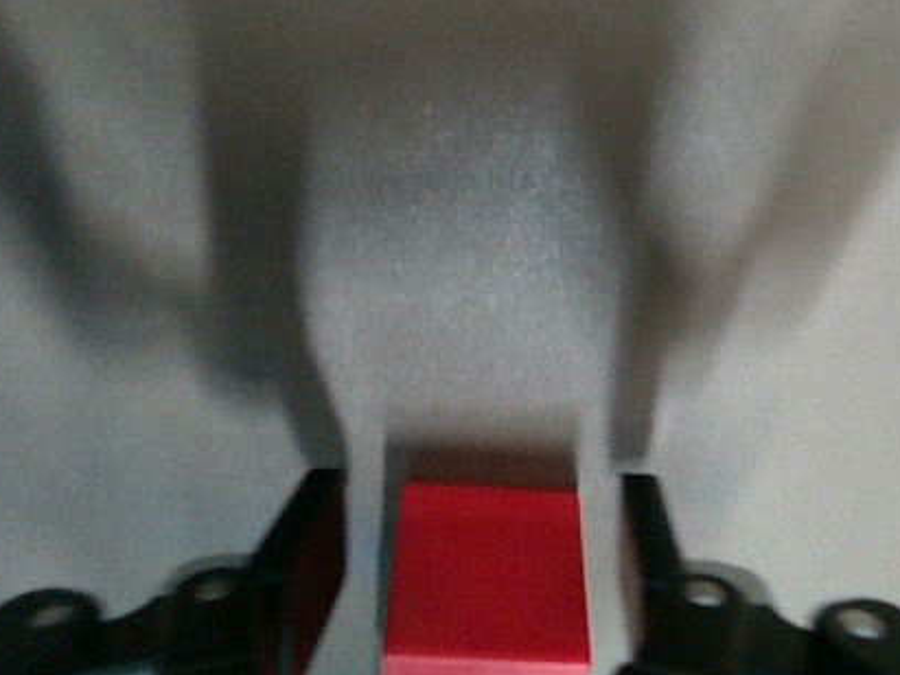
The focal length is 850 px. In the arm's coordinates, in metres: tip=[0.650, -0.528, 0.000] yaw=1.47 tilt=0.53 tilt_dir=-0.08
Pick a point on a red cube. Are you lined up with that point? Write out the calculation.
Red cube: pixel (485, 597)
Where the gripper would land: (481, 535)
Offset right in the picture: about 0.003 m
Offset up in the picture: about 0.023 m (as if seen from straight overhead; perspective puts the point's pixel below the landing spot)
Picture right, in the arm's axes = (cos(yaw), sin(yaw)) = (cos(1.47), sin(1.47)) = (0.101, 0.995)
Picture up, in the arm's axes = (-sin(yaw), cos(yaw)) = (-0.995, 0.101)
Move = offset right * picture right + offset up * picture up = 0.003 * (0.101, 0.995) + 0.023 * (-0.995, 0.101) = (-0.023, 0.005) m
Goal = tip + move = (0.650, -0.528) + (-0.023, 0.005) = (0.627, -0.523) m
Distance to move = sqrt((-0.023)^2 + 0.005^2) = 0.024 m
Lined up (within 0.02 m)? 0.024 >= 0.02, so no
